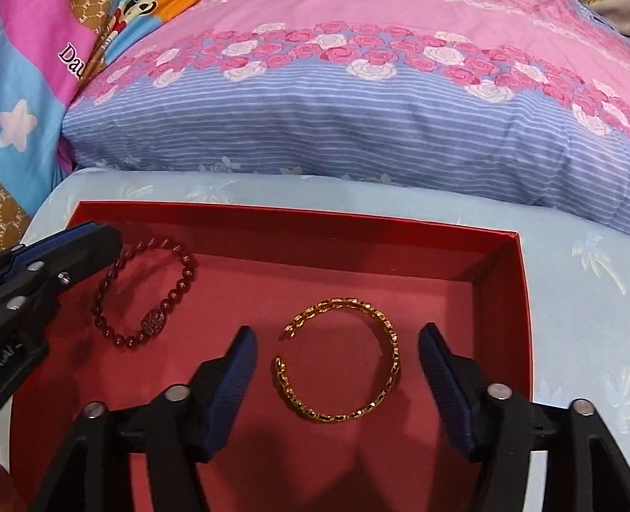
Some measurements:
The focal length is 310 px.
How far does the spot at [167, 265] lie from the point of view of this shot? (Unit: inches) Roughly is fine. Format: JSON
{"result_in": 7}
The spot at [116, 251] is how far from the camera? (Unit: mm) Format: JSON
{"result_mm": 117}
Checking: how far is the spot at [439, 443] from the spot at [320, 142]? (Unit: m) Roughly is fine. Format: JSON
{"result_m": 0.20}
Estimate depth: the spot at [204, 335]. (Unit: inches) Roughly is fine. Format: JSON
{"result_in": 6}
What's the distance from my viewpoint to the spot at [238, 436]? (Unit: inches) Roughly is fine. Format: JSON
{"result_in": 5}
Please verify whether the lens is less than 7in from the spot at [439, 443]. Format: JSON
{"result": true}
